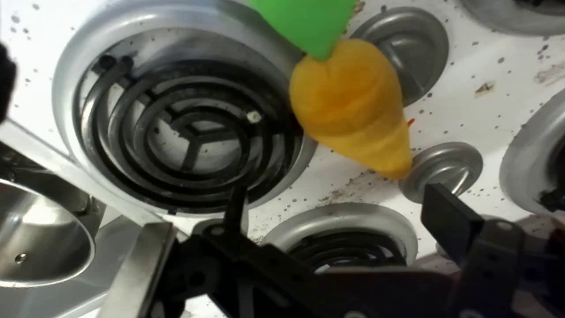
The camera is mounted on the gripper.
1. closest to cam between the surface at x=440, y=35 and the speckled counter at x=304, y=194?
The surface at x=440, y=35 is closest.
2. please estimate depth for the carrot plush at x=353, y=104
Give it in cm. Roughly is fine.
I'd estimate 15 centimeters.
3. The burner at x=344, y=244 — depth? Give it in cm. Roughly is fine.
About 24 centimeters.
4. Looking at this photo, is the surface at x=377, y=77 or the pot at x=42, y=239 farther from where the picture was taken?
The pot at x=42, y=239, by depth.
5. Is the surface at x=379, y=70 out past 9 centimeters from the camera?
yes
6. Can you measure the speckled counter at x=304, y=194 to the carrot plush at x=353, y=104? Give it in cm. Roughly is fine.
Close to 9 centimeters.
